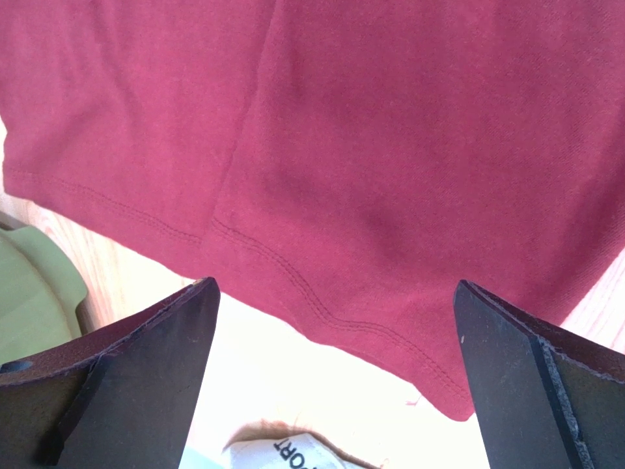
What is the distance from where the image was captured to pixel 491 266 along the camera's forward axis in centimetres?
17.1

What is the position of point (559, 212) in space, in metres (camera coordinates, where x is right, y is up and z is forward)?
(0.092, 0.008, 0.151)

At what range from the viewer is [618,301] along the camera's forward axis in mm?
157

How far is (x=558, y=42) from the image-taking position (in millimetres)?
127

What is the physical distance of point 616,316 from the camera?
0.16 m

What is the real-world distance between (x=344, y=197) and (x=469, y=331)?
0.270ft

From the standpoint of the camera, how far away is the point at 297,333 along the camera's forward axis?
25.7 centimetres

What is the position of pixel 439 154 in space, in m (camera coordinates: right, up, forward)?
(0.048, 0.030, 0.159)

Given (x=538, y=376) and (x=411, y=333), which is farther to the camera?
(x=411, y=333)

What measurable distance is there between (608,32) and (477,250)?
0.09 m

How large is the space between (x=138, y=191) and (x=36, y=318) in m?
0.13

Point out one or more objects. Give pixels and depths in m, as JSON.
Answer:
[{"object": "hem", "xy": [314, 322], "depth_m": 0.237}]

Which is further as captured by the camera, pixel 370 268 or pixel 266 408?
pixel 266 408

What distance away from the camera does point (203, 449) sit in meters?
0.40

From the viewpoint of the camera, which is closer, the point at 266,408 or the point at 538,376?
the point at 538,376

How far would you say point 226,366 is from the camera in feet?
1.02

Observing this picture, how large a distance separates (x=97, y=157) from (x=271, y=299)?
0.435 feet

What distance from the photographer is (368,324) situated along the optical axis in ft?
0.70
